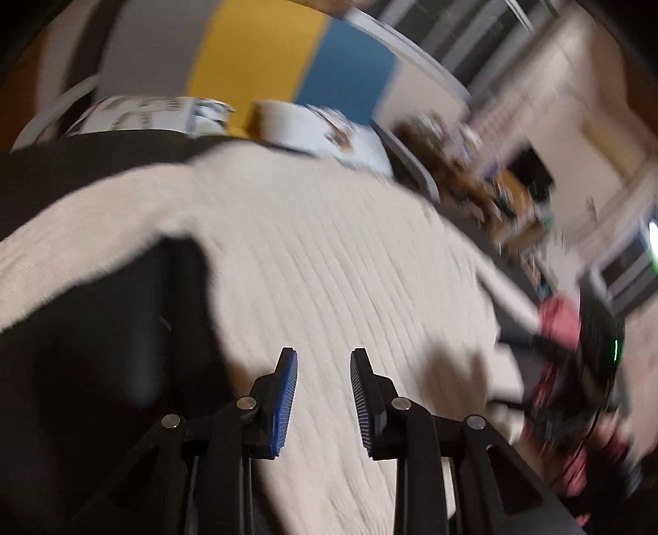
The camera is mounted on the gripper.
- Camera-to-surface at x=257, y=87 range (inches)? Roughly is fine.
- 26 inches
- depth from camera for the surface at x=399, y=405
Use inches. Roughly is fine.
- 3 inches
- Please compute the straight-line distance between the surface at x=362, y=105 and the surface at x=318, y=295. Use inches. Roughly is fine.
- 39 inches
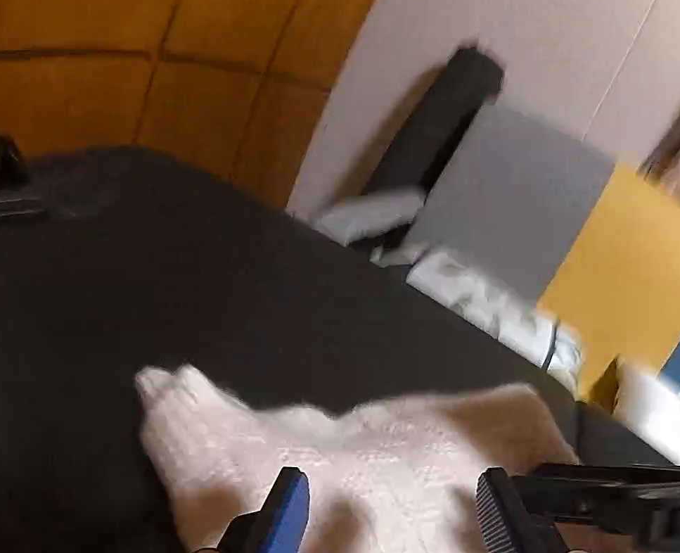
- Camera-to-surface at x=471, y=337 range (inches)? Roughly is fine.
- 20 inches
- depth from camera for the surface at x=340, y=281
Use inches. Roughly is fine.
- 20 inches
- Please compute the straight-line distance between the surface at x=498, y=261 and the surface at x=676, y=333. Use inches. Roughly is fine.
- 21 inches
